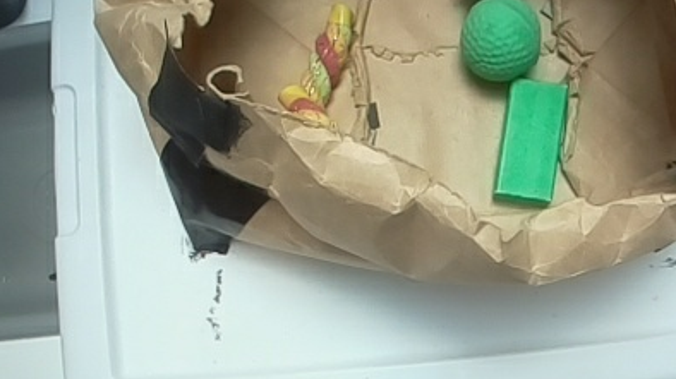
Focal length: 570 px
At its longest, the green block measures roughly 6.2 cm.
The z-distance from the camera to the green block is 28.8 cm.
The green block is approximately 2.9 cm in width.
